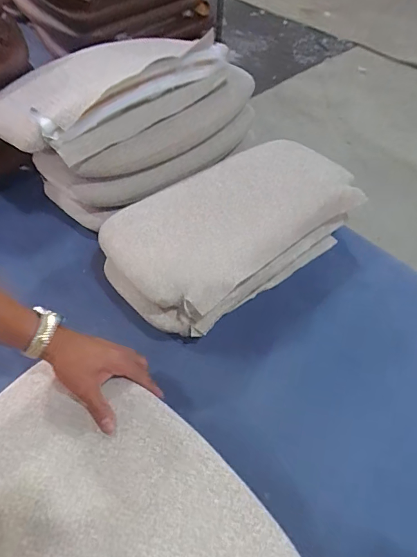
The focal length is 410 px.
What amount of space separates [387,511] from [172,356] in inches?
13.66

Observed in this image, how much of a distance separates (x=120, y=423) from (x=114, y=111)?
1.681ft

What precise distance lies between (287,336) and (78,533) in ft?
1.31

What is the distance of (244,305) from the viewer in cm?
69.8

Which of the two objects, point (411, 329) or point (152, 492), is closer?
point (152, 492)

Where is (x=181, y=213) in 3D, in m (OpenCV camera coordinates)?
(-0.043, -0.104, 0.663)

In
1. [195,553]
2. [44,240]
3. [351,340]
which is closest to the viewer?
[195,553]

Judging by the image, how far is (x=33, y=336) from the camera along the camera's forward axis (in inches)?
18.63

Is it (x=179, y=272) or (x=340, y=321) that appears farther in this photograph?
(x=340, y=321)

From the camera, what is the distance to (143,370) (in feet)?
1.77

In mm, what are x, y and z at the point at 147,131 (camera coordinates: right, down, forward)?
(-108, -258, 726)

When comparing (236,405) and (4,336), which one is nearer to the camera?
(4,336)

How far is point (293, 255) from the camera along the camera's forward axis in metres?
0.71

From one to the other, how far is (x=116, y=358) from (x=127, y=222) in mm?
219

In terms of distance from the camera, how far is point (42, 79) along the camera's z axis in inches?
28.11

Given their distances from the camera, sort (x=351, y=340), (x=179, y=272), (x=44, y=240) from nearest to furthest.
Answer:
(x=179, y=272)
(x=351, y=340)
(x=44, y=240)

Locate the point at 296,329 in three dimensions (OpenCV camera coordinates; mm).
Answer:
(146, 85, 684)

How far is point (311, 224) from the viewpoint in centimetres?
67.7

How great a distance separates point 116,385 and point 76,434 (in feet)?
0.24

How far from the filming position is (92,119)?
2.297 feet

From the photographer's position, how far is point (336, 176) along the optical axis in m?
0.74

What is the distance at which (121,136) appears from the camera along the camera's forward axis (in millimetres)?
705

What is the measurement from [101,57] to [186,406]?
2.131 ft
